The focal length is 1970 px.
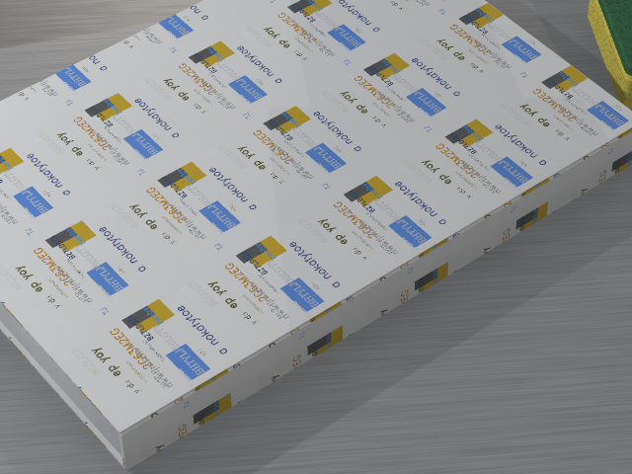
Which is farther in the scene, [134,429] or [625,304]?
[625,304]

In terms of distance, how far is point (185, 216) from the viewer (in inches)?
29.37

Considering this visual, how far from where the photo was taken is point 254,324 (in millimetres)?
708

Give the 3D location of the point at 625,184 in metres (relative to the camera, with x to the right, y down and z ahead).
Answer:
(0.123, -0.021, 0.784)

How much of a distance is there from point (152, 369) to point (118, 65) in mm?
163

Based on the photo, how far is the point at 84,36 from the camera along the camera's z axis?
851mm

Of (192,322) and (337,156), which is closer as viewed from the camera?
(192,322)

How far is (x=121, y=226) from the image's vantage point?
743mm

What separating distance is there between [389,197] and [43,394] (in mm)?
150

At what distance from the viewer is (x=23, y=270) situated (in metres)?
0.728

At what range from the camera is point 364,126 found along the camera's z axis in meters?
0.779

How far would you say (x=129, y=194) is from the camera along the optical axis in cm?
75.5

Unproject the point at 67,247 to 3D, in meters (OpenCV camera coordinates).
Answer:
(-0.093, 0.004, 0.736)

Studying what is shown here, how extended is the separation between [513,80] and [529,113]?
0.79 inches

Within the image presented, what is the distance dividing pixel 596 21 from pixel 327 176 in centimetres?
15.4

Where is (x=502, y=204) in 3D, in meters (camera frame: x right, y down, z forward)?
(0.071, -0.012, 0.748)

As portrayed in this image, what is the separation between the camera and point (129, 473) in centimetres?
68.9

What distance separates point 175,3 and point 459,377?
9.54 inches

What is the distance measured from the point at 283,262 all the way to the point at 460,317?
69 millimetres

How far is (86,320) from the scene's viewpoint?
2.332 ft
